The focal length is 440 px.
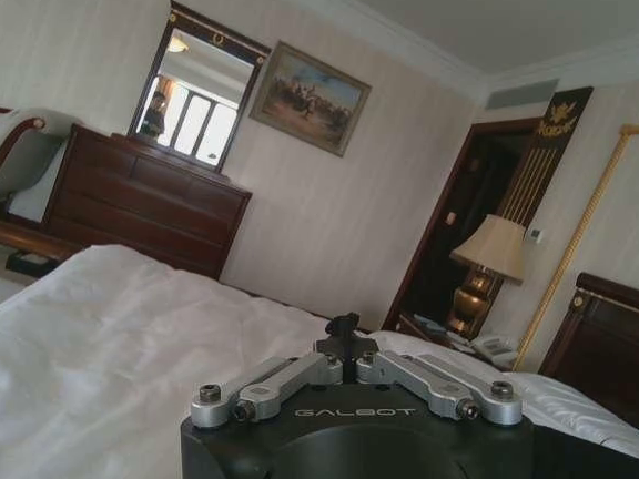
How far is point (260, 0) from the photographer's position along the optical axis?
318.5 cm

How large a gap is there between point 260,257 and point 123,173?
4.046ft

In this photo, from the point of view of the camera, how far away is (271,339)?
3.922ft

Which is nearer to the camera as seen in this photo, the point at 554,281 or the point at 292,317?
the point at 292,317

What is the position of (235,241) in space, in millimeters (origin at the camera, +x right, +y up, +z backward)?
(-662, -14, -3473)

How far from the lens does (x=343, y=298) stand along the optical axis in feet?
12.442

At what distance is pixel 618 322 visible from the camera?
6.322 ft

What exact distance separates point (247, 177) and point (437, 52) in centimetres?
182.2

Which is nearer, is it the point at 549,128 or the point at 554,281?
the point at 554,281

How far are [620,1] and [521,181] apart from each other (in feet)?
3.510

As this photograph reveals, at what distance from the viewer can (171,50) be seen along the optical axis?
3063 mm

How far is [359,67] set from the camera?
11.317ft

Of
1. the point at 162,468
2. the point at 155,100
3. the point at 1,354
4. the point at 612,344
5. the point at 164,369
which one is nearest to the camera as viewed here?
the point at 162,468

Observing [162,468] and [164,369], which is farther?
[164,369]

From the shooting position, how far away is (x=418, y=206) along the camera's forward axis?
12.456 feet

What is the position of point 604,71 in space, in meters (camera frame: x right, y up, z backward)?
(1.691, 0.999, -2.602)

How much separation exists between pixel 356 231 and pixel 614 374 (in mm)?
2173

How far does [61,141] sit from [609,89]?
3340mm

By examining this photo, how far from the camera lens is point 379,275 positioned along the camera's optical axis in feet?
12.576

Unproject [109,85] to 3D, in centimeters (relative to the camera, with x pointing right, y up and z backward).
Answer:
(-146.9, 107.5, -305.6)

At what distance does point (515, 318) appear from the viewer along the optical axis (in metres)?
2.533

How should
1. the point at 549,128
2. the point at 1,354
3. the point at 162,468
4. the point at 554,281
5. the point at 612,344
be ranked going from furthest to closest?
the point at 549,128 → the point at 554,281 → the point at 612,344 → the point at 1,354 → the point at 162,468

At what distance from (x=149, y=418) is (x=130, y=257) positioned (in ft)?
2.638
